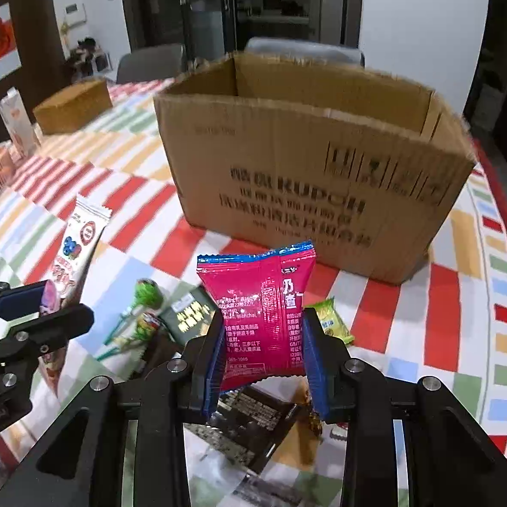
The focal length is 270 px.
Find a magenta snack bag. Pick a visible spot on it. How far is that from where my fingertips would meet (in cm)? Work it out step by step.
Where the fingertips would meet: pixel (266, 317), depth: about 12.9 cm
Magenta snack bag: pixel (257, 292), depth: about 11.4 cm
Forward = object depth - fingertip depth = 11.4 - 12.9 = -1.5 cm
Right of the fingertips: about -0.4 cm
Down from the fingertips: about -1.6 cm
Straight-line distance = sqrt(forward^2 + right^2 + down^2) = sqrt((-1.5)^2 + (-0.4)^2 + (-1.6)^2) = 2.2 cm
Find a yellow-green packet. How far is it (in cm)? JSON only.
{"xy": [333, 325], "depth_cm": 20.1}
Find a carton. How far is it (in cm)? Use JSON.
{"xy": [281, 151], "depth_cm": 16.6}
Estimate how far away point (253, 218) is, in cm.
23.5
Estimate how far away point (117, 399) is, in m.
0.063
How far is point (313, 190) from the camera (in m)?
0.183
